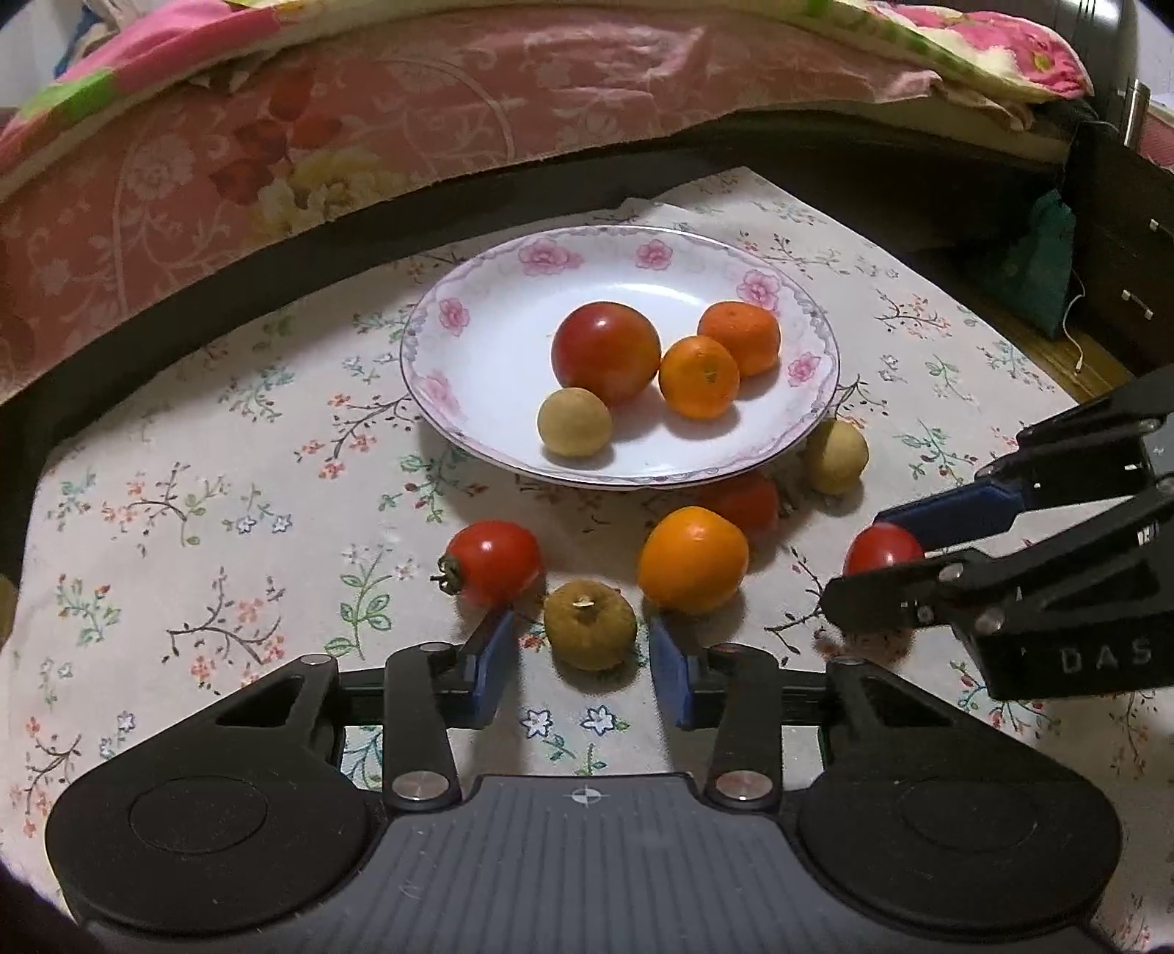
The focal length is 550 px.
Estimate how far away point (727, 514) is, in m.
0.170
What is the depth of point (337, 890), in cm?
3.9
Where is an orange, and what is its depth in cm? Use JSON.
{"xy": [695, 558], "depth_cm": 15.2}
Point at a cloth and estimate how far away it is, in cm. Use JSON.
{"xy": [263, 508], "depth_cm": 19.6}
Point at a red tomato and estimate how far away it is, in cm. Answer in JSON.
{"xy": [605, 349], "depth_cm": 19.5}
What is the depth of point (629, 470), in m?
0.195
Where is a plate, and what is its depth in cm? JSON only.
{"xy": [475, 352], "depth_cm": 23.5}
